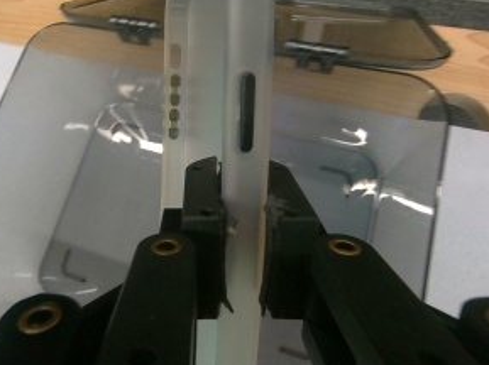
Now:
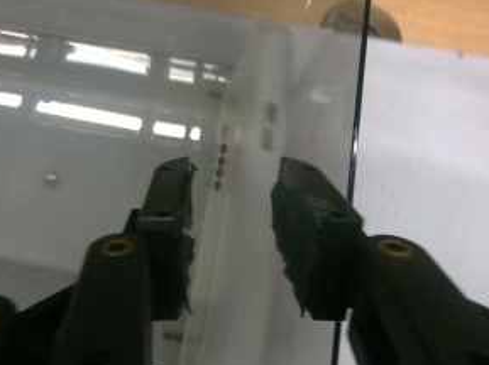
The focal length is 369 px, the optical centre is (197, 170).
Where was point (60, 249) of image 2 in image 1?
hidden
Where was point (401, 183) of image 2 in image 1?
[488, 251]
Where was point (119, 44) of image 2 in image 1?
hidden
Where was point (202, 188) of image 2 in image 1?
hidden
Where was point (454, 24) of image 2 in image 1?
out of view
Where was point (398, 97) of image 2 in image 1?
[487, 178]
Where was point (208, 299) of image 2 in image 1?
hidden
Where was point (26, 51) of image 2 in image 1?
hidden
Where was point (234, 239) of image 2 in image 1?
hidden
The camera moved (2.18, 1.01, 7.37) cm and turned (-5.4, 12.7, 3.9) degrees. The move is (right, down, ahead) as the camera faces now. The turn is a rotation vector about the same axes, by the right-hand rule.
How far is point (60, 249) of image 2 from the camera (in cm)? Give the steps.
In image 1: hidden, so can't triangulate
Depth by eye ~ 18.4 cm
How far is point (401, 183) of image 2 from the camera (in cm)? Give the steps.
In image 1: (488, 251)
Lens distortion: small
With the camera's turn undone = (488, 251) rotated by (5.4, -12.7, -3.9) degrees = (374, 192)
Disparity in x = 374 - 401 = -27 px
Pixels from centre = 374 - 197 = 177 px
Depth = (focal length * move right - pixels from centre * move ahead) / disparity = (369 * 2.18 - 177 * 7.37) / (-27) = (804.42 - 1304.49) / (-27) = -500.07 / (-27) = 18.5 cm
